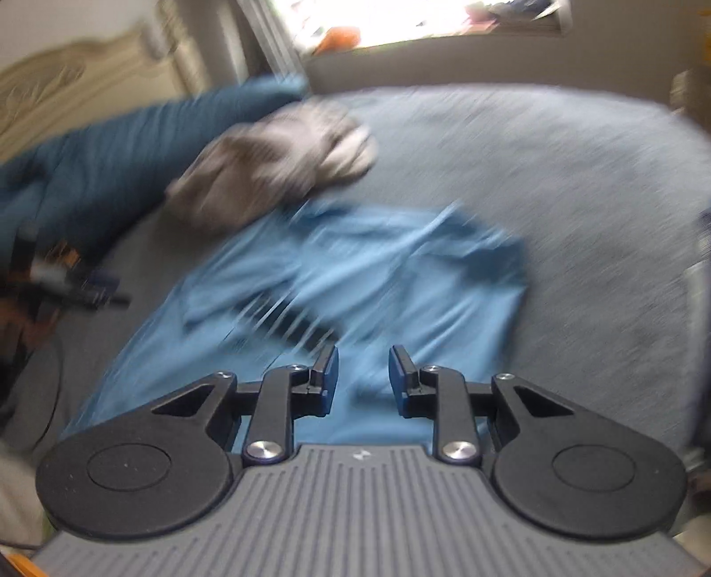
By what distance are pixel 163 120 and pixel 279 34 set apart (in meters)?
0.992

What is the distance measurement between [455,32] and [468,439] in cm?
170.2

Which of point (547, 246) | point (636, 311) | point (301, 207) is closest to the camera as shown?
point (636, 311)

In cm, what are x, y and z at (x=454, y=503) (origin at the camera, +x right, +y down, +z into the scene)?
(1.5, 3.7, 4.4)

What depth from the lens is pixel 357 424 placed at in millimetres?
257

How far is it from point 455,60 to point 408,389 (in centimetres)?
165.3

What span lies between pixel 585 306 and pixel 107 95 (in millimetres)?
1716

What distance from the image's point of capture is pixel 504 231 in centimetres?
37.0

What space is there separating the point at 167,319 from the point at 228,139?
0.396m

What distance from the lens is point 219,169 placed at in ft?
1.891

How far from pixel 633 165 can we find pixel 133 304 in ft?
2.972

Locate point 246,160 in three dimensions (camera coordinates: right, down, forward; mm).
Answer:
(-219, -227, 585)

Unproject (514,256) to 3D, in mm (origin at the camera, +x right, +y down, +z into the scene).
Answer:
(157, -22, 316)

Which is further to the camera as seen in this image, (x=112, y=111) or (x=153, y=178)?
(x=112, y=111)

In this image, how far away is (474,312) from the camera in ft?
0.990

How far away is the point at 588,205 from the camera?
36.0cm

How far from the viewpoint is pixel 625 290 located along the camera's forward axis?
0.858 feet

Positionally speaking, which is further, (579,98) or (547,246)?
(579,98)

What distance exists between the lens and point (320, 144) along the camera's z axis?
23.04 inches

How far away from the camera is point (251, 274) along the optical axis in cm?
44.6

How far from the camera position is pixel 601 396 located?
0.207 m

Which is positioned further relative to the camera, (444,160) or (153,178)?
(153,178)

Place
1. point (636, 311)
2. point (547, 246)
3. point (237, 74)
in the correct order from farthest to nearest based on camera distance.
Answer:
point (237, 74) → point (547, 246) → point (636, 311)
